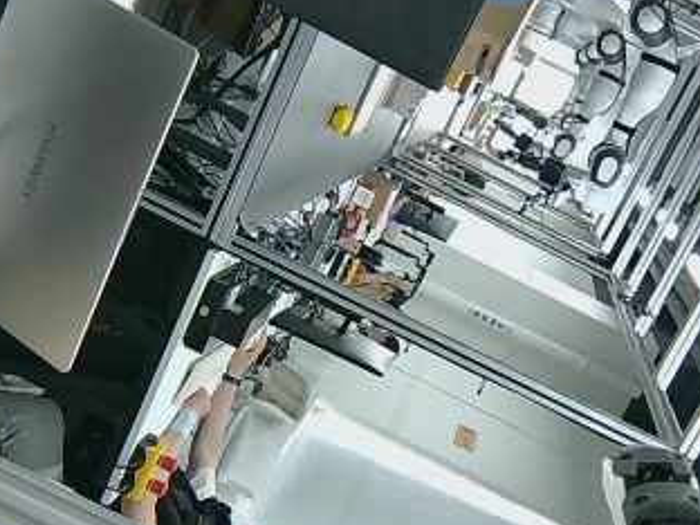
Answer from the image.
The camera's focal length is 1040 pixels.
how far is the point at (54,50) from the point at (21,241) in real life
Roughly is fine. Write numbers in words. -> One hundred seventy-one millimetres.
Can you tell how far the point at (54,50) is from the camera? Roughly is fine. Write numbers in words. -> Nine hundred forty-four millimetres.
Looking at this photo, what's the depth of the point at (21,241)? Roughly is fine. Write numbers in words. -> Nine hundred seventy-two millimetres.
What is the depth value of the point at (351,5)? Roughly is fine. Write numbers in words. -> Seven hundred seventeen millimetres.
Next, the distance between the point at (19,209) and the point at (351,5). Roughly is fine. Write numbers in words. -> Four hundred ten millimetres.
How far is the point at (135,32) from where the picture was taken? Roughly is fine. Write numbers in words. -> Nine hundred ten millimetres.
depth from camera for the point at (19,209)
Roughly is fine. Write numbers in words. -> Nine hundred seventy-one millimetres.
